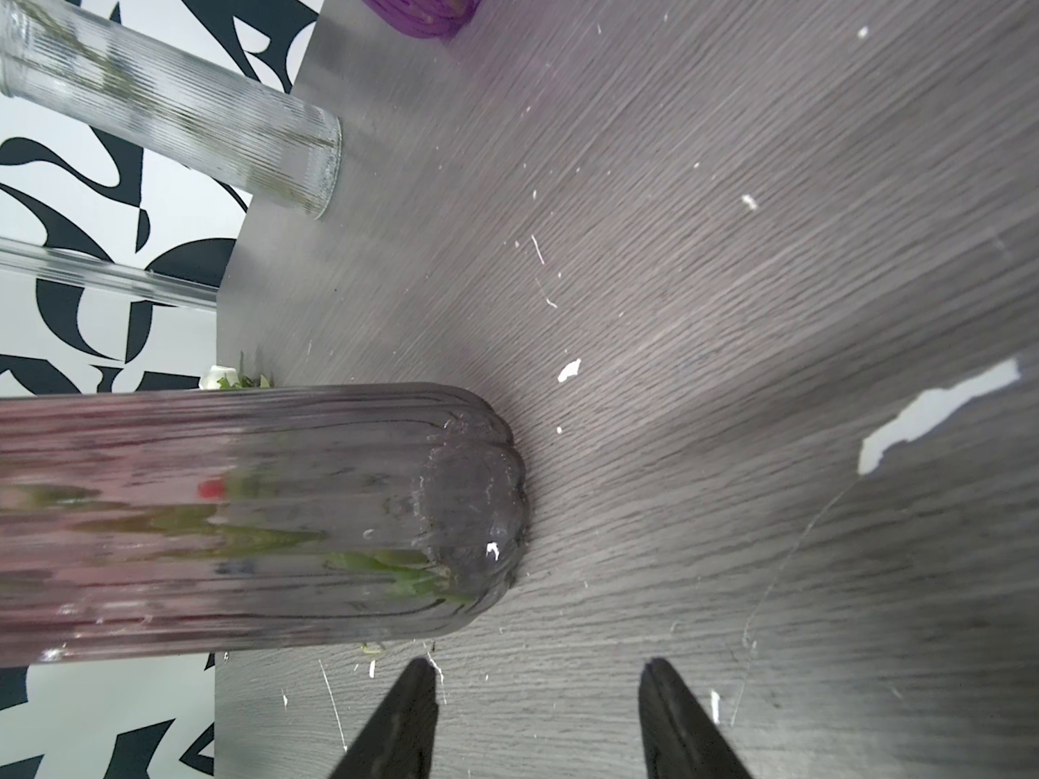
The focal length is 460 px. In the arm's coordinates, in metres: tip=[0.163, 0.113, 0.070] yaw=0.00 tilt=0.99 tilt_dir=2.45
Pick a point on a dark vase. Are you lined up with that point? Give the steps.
Dark vase: at (133, 524)
Going straight down, the gripper lands at: (708, 610)
Offset right in the picture ≈ -0.115 m
Offset up in the picture ≈ 0.024 m
Picture right, in the arm's axes = (cos(yaw), sin(yaw)) = (cos(0.00), sin(0.00)) = (1.000, 0.000)
Picture up, in the arm's axes = (-sin(yaw), cos(yaw)) = (0.000, 1.000)
Move = offset right · picture right + offset up · picture up = -0.115 · (1.000, 0.000) + 0.024 · (0.000, 1.000) = (-0.115, 0.024) m
New position = tip + move = (0.163, 0.113) + (-0.115, 0.024) = (0.048, 0.137) m
Distance to move = √((-0.115)² + 0.024²) = 0.117 m
Lined up (within 0.02 m)? 0.117 ≥ 0.02, so no
